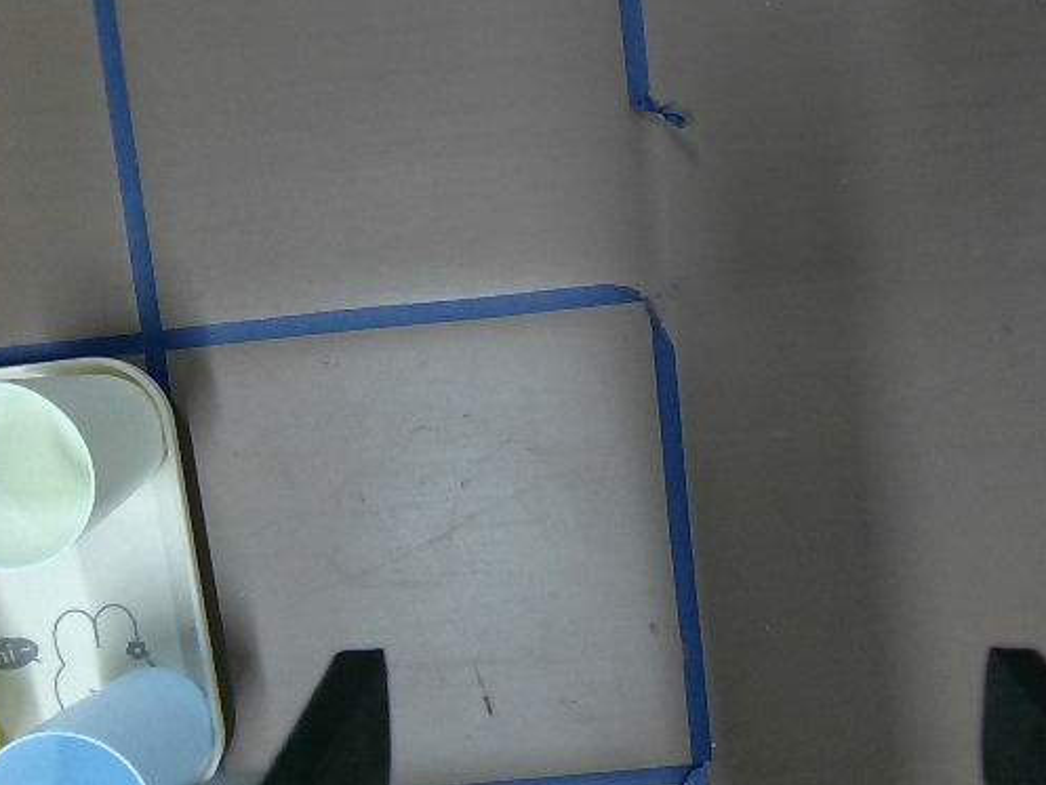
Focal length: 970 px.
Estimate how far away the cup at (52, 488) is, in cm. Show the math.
True size ≈ 7.9 cm
Opposite edges: (47, 378), (56, 554)
Size in the image = √((56 - 47)² + (554 - 378)²) = 176 px
Distance from the camera = focal length · true size / size in the image = 970 · 7.9 / 176 = 43.5 cm
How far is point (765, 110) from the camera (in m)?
0.443
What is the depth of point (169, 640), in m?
0.474
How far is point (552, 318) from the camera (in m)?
0.454
